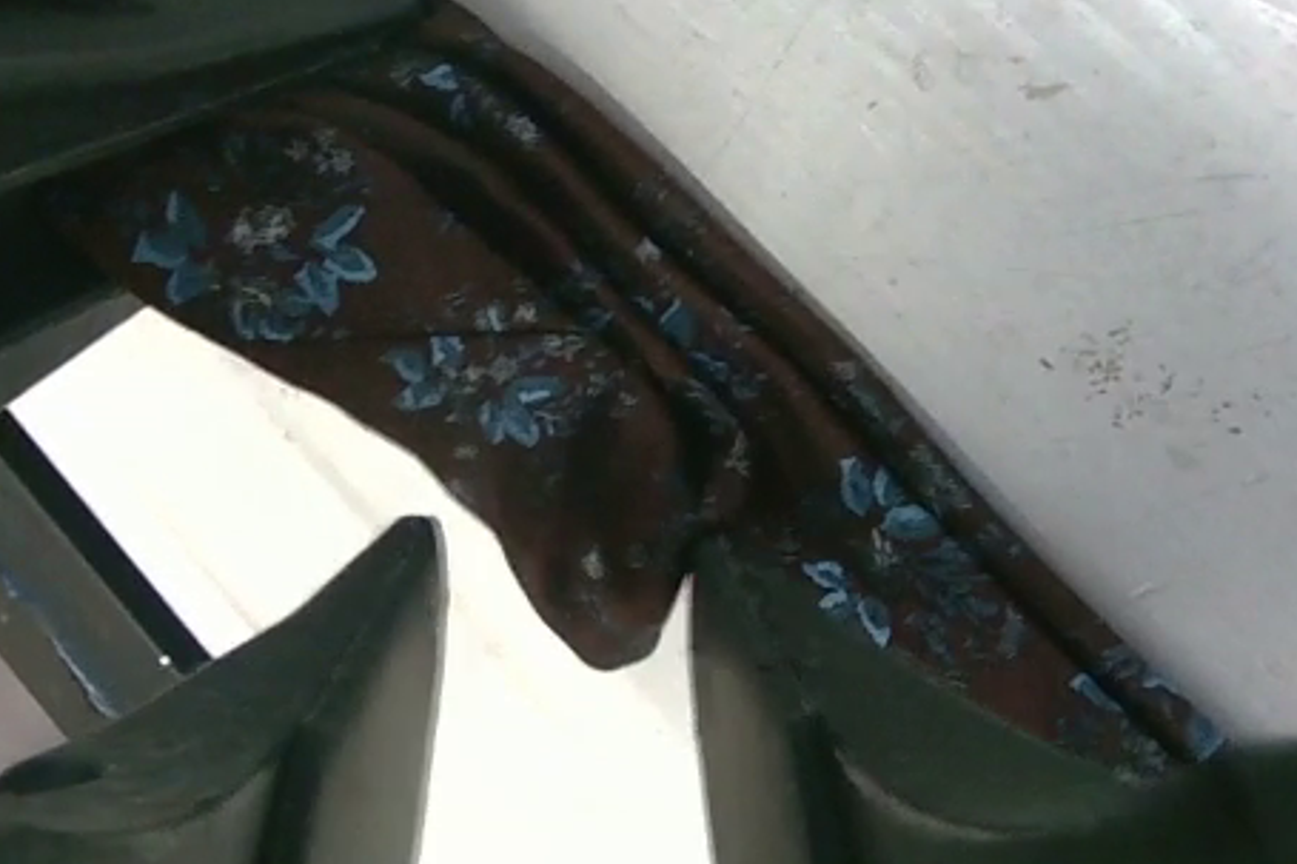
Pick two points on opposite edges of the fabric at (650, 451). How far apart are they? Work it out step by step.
True size: about 5.0 cm
Opposite edges: (530, 600), (785, 286)
Apparent size = sqrt((785 - 530)^2 + (600 - 286)^2) = 405 px
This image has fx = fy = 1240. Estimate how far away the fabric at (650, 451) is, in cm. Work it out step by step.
Distance = focal length * true size / apparent size = 1240 * 5.0 / 405 = 15.3 cm
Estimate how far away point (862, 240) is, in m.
0.137
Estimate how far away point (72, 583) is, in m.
0.377
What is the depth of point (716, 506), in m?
0.148
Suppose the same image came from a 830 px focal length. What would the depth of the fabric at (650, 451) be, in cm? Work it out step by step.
Distance = focal length * true size / apparent size = 830 * 5.0 / 405 = 10.2 cm
